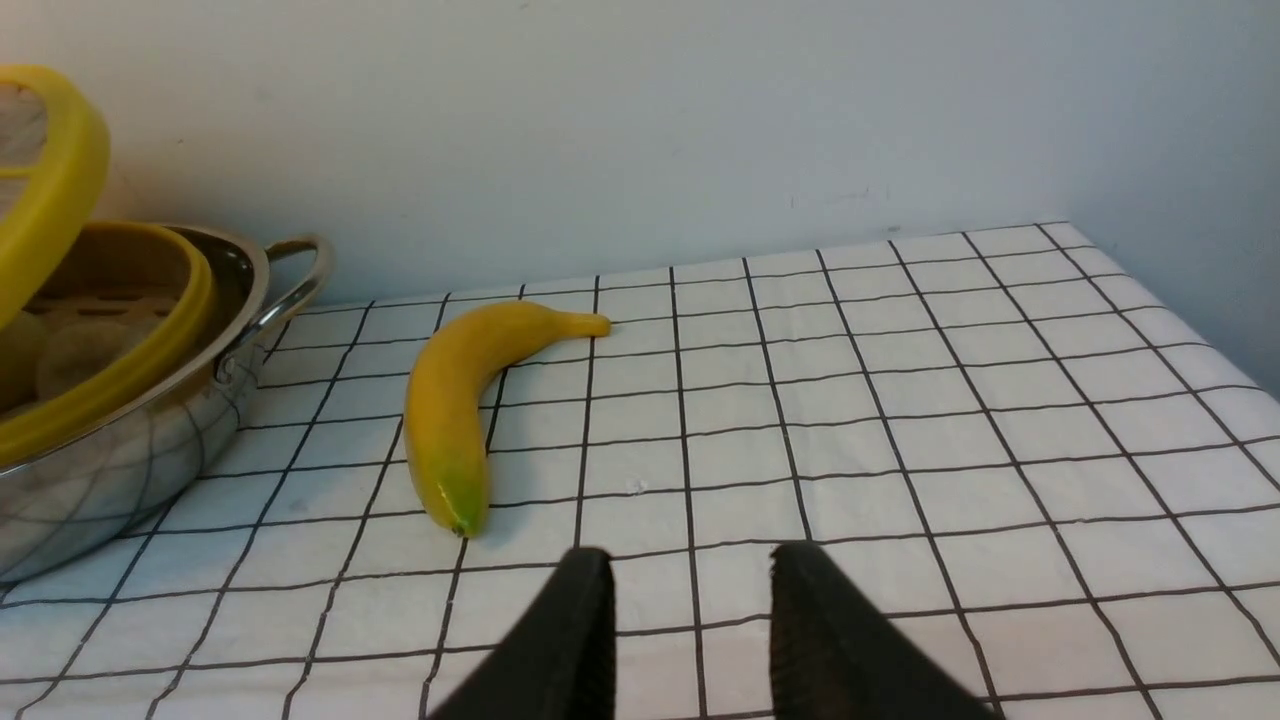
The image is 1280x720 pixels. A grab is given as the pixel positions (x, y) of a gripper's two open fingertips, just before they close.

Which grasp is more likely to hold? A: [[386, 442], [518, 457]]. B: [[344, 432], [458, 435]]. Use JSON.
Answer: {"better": "A", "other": "finger_hits_object"}

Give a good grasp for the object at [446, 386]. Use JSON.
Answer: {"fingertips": [[393, 441], [511, 444]]}

